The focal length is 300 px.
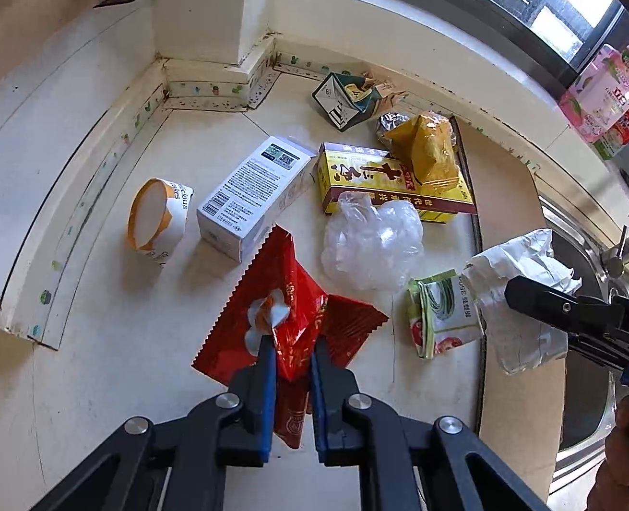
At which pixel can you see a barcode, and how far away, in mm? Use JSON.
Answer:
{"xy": [216, 204], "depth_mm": 171}

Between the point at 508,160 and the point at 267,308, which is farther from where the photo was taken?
the point at 508,160

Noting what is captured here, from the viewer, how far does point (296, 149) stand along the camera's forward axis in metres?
0.205

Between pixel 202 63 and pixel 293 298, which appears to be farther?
pixel 202 63

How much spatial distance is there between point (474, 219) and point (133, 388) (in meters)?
0.324

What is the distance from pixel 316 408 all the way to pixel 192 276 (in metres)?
0.136

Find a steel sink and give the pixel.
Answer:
[586, 243]

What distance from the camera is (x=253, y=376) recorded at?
87mm

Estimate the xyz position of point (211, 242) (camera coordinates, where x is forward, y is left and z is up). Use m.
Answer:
(0.189, 0.068, 0.009)

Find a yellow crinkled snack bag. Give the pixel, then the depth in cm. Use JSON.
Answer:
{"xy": [425, 152], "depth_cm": 20.1}

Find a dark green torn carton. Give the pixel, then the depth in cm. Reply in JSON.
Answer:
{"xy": [344, 99], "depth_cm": 25.3}

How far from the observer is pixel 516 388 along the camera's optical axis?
20.1 cm

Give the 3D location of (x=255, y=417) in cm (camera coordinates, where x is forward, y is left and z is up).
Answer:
(6.9, 1.5, -4.3)

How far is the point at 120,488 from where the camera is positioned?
36 mm

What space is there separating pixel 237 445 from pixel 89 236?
0.195 m

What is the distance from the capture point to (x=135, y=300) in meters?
0.166

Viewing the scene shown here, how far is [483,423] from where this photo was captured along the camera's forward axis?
181mm

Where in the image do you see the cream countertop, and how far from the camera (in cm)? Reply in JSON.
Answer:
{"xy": [106, 377], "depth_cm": 14.0}

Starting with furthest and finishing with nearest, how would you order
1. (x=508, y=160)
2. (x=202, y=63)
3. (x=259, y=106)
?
(x=508, y=160) > (x=259, y=106) > (x=202, y=63)

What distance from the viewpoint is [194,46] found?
0.694 feet

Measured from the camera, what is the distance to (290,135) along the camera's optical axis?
0.259m

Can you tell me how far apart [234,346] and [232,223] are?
0.072 m

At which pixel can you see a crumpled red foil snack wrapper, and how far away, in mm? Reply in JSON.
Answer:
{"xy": [289, 310], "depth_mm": 117}
